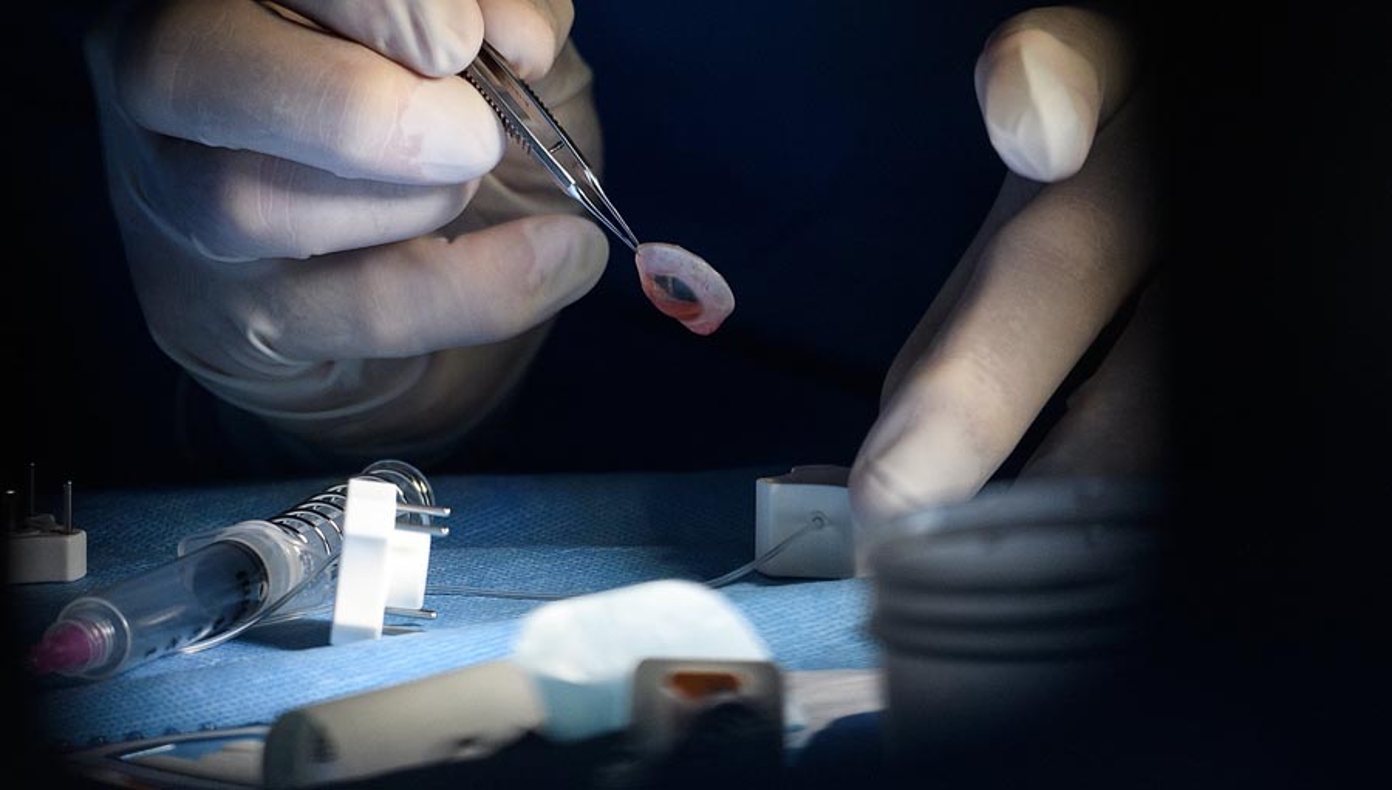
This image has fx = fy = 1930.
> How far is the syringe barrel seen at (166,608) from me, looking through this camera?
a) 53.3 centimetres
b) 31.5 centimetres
b
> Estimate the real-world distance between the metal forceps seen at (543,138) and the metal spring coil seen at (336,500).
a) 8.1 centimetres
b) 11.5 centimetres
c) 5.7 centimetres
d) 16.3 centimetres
a
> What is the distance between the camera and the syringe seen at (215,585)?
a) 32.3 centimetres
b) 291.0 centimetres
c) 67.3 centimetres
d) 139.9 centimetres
a
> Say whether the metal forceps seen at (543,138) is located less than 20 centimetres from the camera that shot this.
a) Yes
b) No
b
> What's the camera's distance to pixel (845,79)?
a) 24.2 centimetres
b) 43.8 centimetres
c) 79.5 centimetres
b
